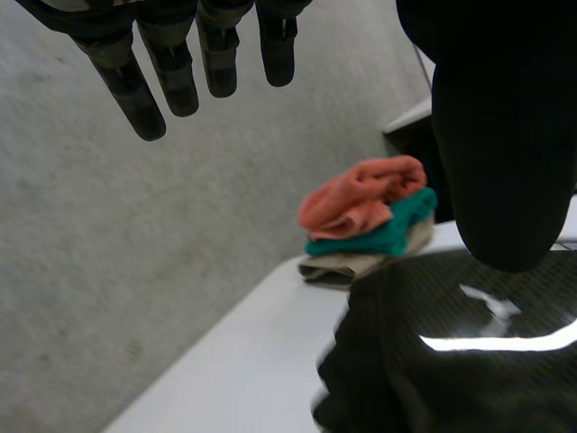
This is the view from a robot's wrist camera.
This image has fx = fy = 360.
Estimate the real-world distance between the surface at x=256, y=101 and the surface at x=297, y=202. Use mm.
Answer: 320 millimetres
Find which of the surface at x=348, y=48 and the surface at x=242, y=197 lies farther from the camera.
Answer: the surface at x=348, y=48
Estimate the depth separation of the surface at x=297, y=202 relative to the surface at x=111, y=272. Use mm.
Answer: 443 millimetres
